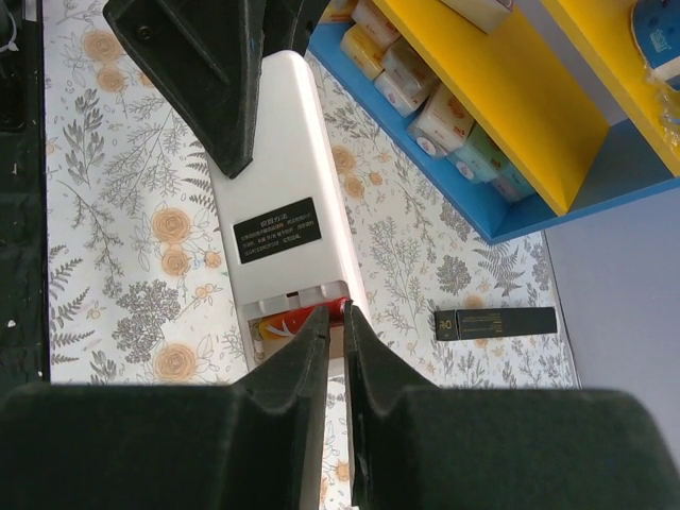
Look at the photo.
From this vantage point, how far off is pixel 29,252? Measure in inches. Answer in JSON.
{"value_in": 15.5}
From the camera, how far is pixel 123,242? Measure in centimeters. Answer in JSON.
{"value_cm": 42.9}
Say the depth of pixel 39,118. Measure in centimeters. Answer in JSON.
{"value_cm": 42.0}
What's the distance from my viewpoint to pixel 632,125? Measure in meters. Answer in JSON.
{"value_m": 0.564}
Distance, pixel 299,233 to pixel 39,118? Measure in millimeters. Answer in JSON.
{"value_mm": 411}
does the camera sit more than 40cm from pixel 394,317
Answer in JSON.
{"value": true}
